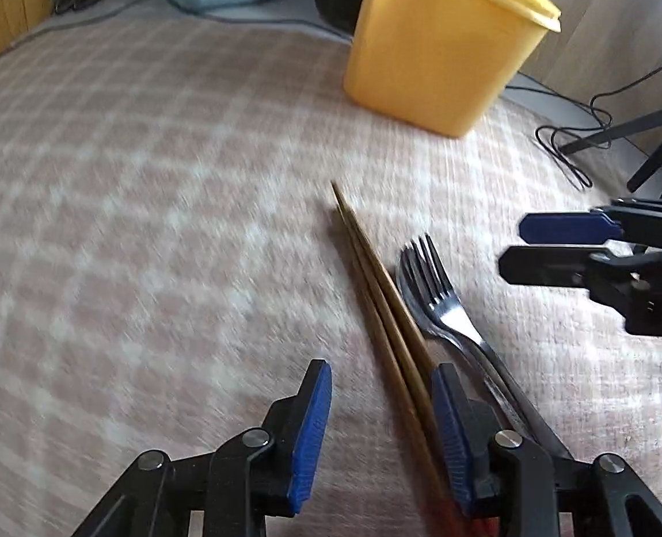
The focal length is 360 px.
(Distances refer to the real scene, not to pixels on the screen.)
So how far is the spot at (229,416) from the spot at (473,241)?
The 3D distance between the spot at (229,416) and the spot at (473,241) comes to 0.184 m.

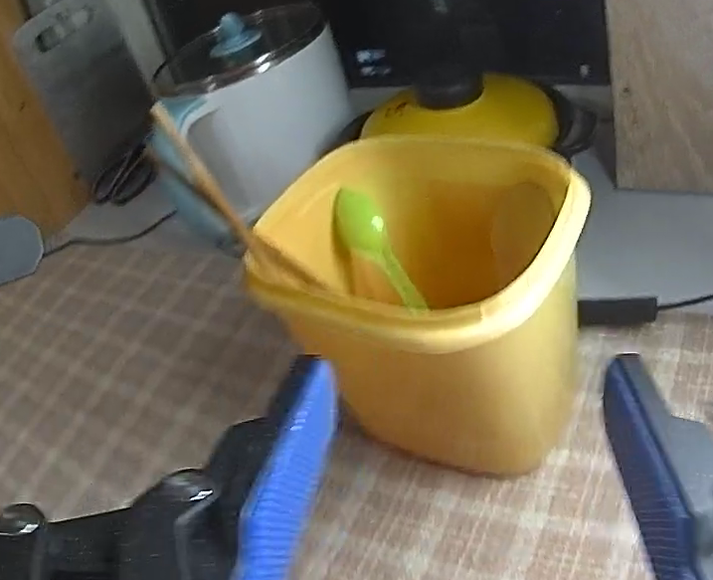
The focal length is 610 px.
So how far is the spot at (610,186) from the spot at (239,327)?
The 3D distance between the spot at (610,186) and the spot at (239,327) comes to 0.308 m.

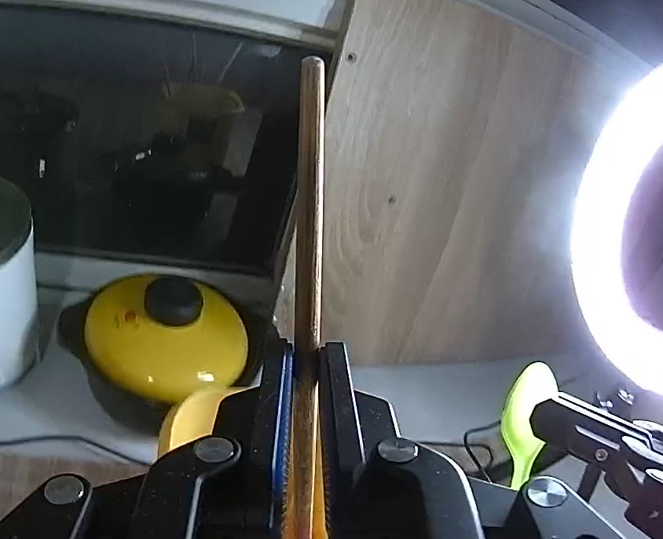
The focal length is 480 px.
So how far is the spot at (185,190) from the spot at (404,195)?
The 3D distance between the spot at (185,190) and the spot at (404,195) comes to 0.236 m.

